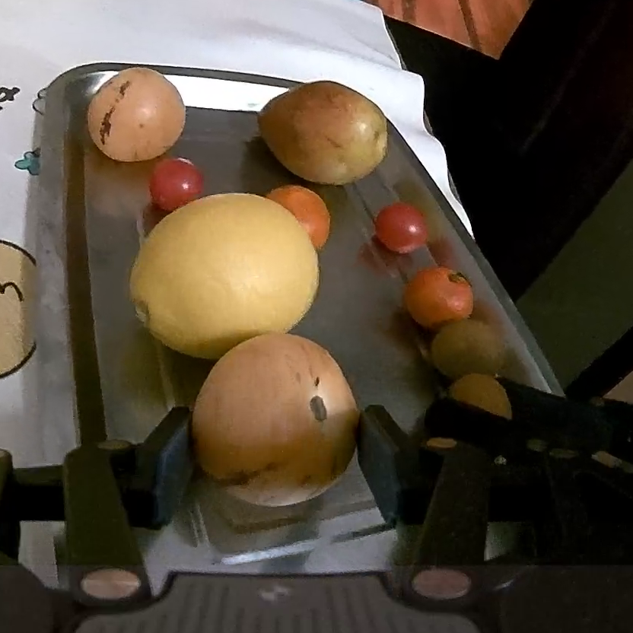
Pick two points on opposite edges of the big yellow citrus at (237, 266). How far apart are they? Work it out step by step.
Actual span ≈ 6.2 cm
Edge pixels: (134, 306), (313, 238)
Span in pixels = √((313 - 134)² + (306 - 238)²) = 191 px
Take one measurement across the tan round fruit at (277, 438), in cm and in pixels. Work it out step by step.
Actual span ≈ 4.2 cm
Edge pixels: (255, 337), (290, 494)
Span in pixels = √((290 - 255)² + (494 - 337)²) = 161 px
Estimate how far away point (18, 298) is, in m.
0.19
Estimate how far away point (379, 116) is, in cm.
27.0
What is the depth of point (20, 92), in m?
0.28
